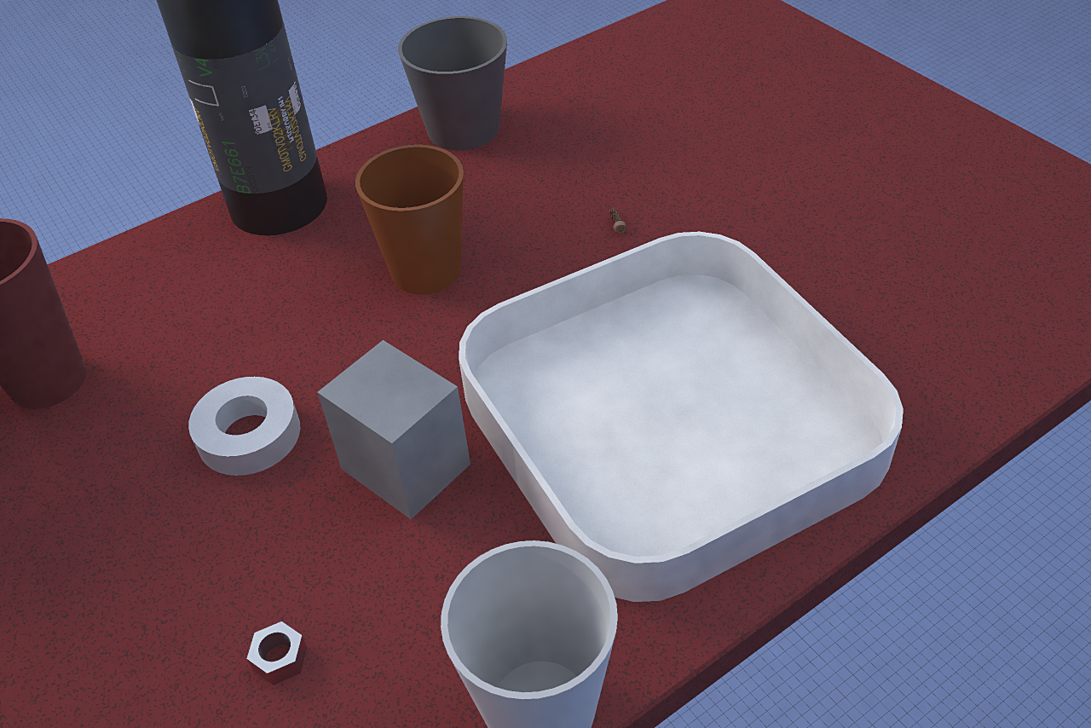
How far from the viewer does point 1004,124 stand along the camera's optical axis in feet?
2.796

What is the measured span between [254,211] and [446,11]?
2263mm

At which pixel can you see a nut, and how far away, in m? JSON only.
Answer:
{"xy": [271, 641], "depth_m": 0.562}

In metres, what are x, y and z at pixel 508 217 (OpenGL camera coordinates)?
(-0.028, 0.111, -0.803)

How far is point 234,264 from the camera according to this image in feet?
2.566

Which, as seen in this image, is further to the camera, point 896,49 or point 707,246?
point 896,49

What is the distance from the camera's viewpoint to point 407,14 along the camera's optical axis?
9.468ft

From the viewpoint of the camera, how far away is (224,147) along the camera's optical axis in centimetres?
74.8

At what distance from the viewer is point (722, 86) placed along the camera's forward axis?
91.0 centimetres

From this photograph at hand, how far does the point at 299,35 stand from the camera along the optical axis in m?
2.838

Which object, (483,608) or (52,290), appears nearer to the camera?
(483,608)

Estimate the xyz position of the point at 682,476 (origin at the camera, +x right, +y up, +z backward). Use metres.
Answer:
(0.081, -0.067, -0.626)

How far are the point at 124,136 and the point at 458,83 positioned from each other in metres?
2.012

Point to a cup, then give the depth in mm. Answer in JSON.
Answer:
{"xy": [420, 230], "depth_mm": 697}

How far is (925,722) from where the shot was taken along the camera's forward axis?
146.9cm

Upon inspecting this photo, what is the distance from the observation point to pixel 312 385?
69.5 cm

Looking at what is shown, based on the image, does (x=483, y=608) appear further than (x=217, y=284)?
No

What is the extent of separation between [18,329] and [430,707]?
1.115 feet

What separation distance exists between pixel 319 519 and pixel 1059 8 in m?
2.756
